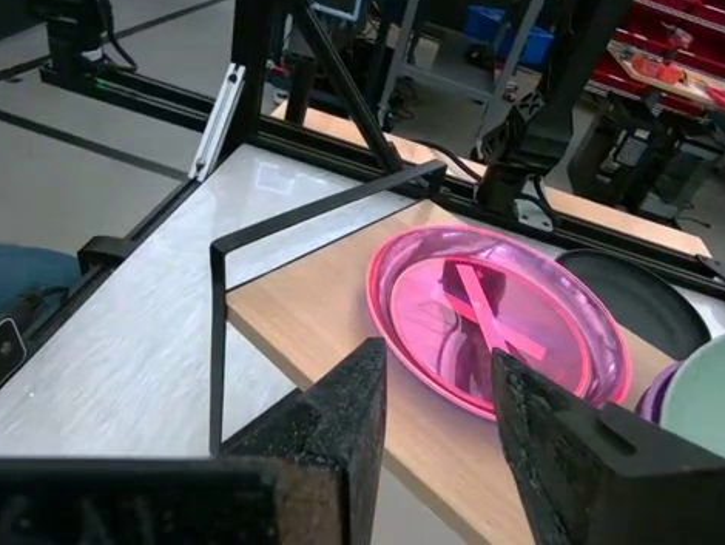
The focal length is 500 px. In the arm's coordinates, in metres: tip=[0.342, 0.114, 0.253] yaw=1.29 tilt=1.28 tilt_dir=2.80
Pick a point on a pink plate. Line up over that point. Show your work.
Pink plate: at (495, 323)
Spot straight below the gripper: below the image
Error right in the image ≈ 0.077 m
Error up in the image ≈ 0.134 m
Image right, in the arm's axes = (cos(yaw), sin(yaw)) = (cos(1.29), sin(1.29)) = (0.277, 0.961)
Image up, in the arm's axes = (-sin(yaw), cos(yaw)) = (-0.961, 0.277)
Move = error right · image right + error up · image up = 0.077 · (0.277, 0.961) + 0.134 · (-0.961, 0.277) = (-0.107, 0.111) m
Goal = tip + move = (0.342, 0.114) + (-0.107, 0.111) = (0.235, 0.225) m
Distance to move = √((-0.107)² + 0.111²) = 0.154 m
Lined up before the move (within 0.02 m)? 0.154 ≥ 0.02, so no
